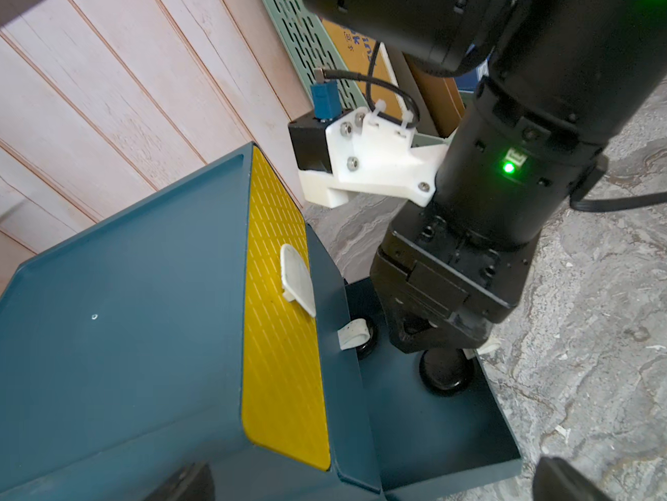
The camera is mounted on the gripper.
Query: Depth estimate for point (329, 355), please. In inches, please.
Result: About 8 in
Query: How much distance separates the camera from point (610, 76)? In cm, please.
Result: About 9 cm
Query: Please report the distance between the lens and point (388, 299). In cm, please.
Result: About 17 cm
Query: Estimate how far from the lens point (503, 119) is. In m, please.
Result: About 0.11 m
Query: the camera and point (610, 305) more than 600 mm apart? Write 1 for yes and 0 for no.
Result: 0
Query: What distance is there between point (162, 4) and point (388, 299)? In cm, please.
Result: About 44 cm
